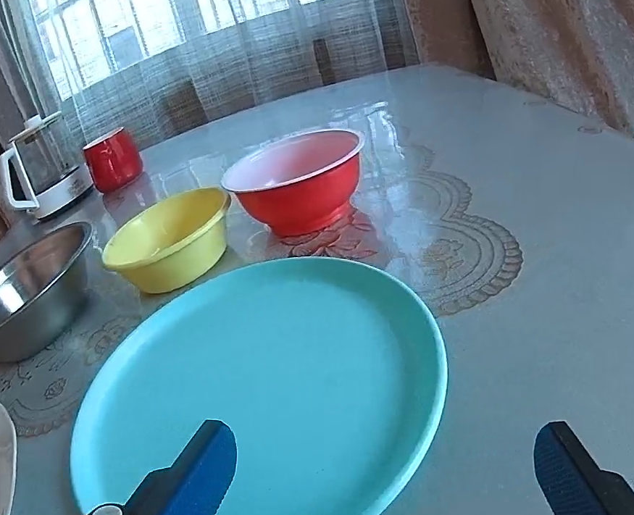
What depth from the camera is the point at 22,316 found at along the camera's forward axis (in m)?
0.285

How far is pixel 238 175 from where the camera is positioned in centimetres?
36.4

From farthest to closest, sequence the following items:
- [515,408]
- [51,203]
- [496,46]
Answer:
[496,46], [51,203], [515,408]

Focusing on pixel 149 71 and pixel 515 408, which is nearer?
pixel 515 408

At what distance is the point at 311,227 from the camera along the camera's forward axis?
33.9 cm

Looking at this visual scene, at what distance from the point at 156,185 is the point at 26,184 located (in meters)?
0.283

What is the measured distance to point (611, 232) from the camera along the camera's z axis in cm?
24.3

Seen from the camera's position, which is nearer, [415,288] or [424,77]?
[415,288]

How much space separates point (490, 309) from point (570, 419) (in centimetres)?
8.0

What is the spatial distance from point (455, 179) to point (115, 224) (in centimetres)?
41.1

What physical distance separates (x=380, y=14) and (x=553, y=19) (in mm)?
446

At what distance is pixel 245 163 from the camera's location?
0.375 meters

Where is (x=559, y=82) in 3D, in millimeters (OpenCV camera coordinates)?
(497, -389, 798)

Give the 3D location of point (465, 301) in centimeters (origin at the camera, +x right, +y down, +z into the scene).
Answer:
(8.0, 2.3, 23.1)

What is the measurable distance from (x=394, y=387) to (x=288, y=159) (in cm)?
25.1

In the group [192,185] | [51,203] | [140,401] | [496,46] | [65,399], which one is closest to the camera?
[140,401]

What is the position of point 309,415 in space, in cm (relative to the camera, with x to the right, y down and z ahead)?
(-0.5, 7.2, 19.5)

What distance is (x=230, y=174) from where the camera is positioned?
357mm

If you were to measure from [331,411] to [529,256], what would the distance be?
151 millimetres

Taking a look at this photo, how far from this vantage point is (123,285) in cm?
37.6

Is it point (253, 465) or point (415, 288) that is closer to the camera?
point (253, 465)

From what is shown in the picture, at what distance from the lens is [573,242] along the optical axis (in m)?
0.246

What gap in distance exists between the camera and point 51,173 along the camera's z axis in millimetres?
701
